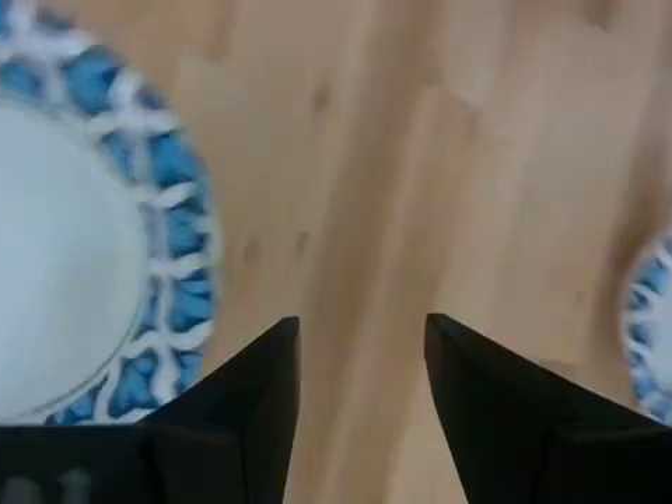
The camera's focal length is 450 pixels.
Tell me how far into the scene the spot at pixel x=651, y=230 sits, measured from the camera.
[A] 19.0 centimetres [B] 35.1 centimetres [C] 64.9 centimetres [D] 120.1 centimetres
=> [B]
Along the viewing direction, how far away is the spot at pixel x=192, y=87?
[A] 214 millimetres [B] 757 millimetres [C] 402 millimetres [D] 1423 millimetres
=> [A]
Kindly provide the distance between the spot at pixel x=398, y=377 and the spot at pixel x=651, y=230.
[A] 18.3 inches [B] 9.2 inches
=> [B]
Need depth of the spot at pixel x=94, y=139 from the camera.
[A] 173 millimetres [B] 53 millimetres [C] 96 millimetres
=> [A]
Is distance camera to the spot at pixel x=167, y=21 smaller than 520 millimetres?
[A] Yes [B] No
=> [A]
